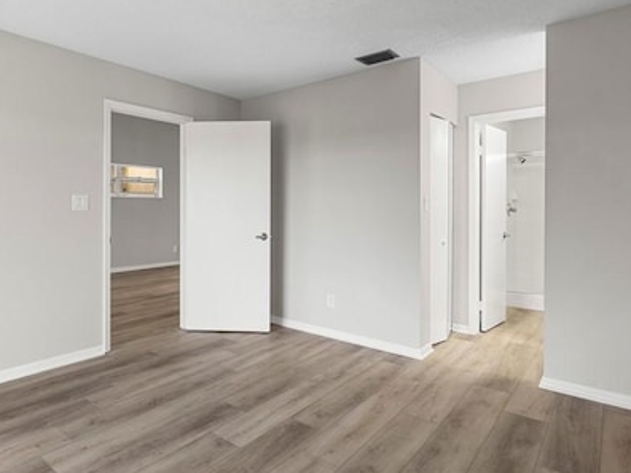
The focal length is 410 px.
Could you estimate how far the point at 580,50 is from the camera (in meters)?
2.89

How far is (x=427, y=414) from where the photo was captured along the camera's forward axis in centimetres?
261

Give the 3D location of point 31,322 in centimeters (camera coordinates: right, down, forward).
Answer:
(-211, 64, 281)

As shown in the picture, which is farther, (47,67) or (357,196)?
(357,196)

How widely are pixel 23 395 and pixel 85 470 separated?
1.07 metres

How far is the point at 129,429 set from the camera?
2.20 metres

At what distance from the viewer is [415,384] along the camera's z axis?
305 centimetres

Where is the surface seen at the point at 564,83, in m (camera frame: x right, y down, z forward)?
(1.61, -1.02, 2.96)

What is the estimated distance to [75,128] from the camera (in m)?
3.01

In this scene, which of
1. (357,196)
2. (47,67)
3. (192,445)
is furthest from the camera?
(357,196)

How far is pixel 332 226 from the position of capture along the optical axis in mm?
3996

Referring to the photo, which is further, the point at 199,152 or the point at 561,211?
the point at 199,152

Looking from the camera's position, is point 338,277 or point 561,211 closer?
point 561,211

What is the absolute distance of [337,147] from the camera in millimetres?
3936

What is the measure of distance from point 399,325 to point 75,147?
3030 millimetres

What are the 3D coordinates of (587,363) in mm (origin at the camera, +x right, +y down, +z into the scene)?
(1706, 810, 2976)

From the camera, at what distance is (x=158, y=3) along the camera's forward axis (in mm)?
2367

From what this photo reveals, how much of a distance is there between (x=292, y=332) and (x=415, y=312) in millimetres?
1268

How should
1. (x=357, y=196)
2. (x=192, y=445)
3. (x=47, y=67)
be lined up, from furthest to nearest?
(x=357, y=196) > (x=47, y=67) > (x=192, y=445)

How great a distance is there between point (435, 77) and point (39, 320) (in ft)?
12.6

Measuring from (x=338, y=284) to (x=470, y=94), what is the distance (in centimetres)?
223

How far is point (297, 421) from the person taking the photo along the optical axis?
2425 mm

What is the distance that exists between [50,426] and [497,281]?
4238mm
